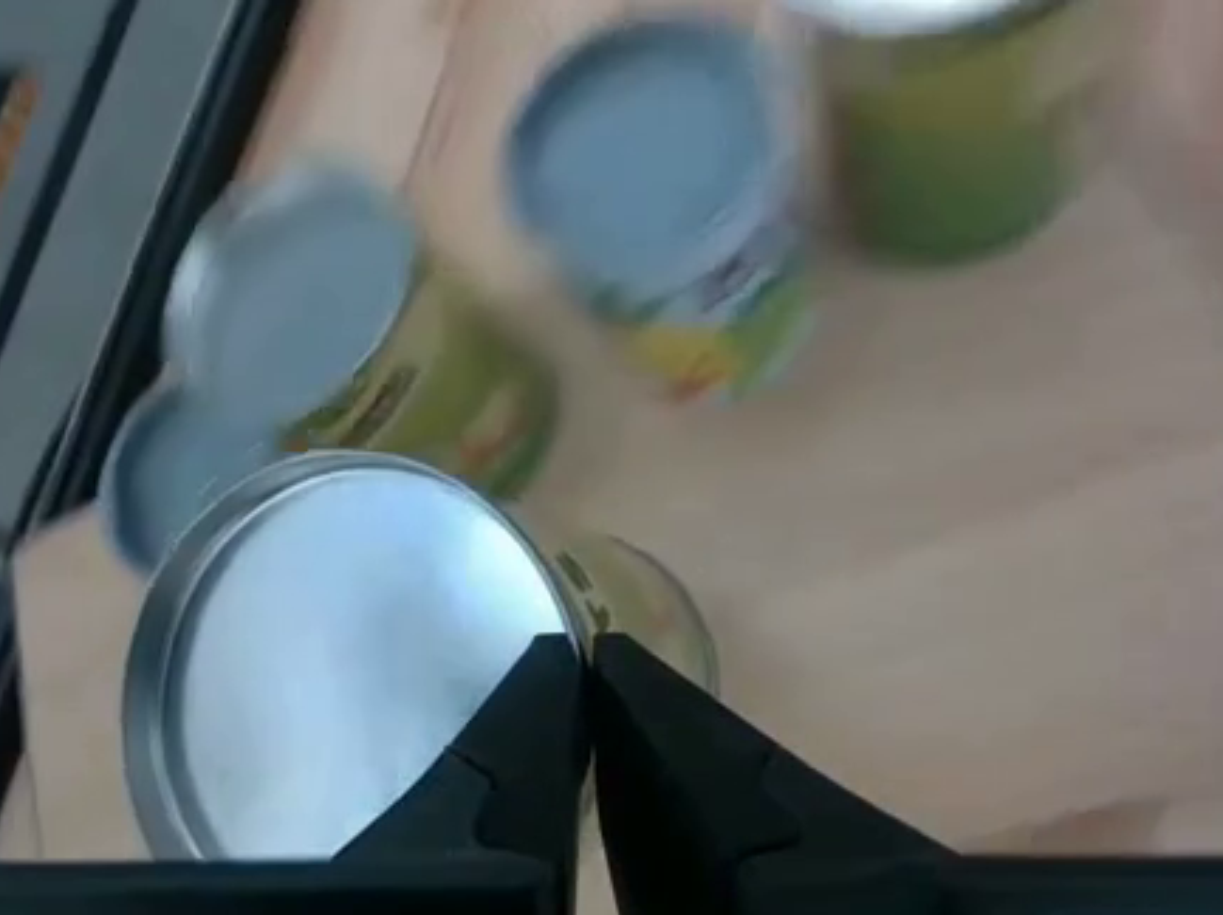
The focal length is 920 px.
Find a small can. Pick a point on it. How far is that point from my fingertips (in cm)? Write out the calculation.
Where the fingertips would meet: at (582, 678), depth ≈ 11.0 cm
Small can: at (956, 74), depth ≈ 17.6 cm
Ahead = object depth − fingertip depth = 17.6 − 11.0 = 6.6 cm
Right of the fingertips ≈ 7.9 cm
Down from the fingertips ≈ -10.5 cm
Straight-line distance = √(ahead² + right² + down²) = √(6.6² + 7.9² + (-10.5)²) = 14.7 cm
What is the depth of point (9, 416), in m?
1.759
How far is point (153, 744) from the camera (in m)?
0.131
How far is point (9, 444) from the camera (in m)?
1.740
